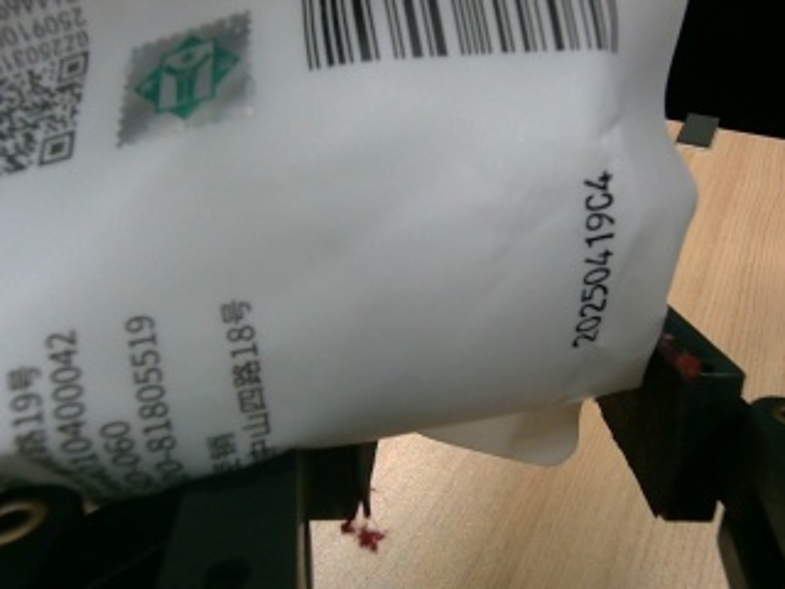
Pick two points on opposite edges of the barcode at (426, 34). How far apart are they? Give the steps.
Actual size ≈ 3.4 cm
Opposite edges: (305, 34), (616, 34)
Apparent size = 616 - 305 = 311 px
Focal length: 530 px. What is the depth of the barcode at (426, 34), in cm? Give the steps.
Depth = focal length × actual size / apparent size = 530 × 3.4 / 311 = 5.8 cm
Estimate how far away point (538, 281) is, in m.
0.06
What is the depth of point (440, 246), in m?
0.06
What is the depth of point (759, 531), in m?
0.07
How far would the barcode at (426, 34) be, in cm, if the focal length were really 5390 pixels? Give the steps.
Depth = focal length × actual size / apparent size = 5390 × 3.4 / 311 = 58.9 cm
